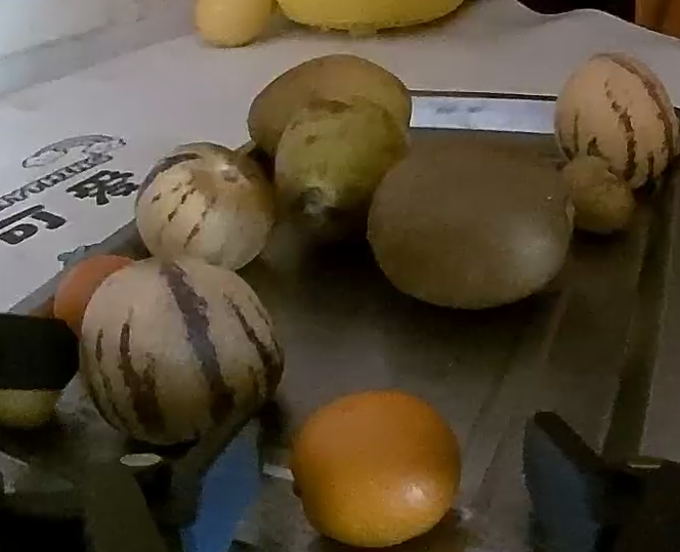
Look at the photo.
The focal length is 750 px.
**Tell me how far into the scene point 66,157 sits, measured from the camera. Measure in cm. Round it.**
40

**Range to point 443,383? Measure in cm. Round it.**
21

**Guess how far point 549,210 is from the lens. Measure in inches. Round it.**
9

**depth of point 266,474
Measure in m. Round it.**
0.19

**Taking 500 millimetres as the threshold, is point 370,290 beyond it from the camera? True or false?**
false

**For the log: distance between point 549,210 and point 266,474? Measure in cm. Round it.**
11

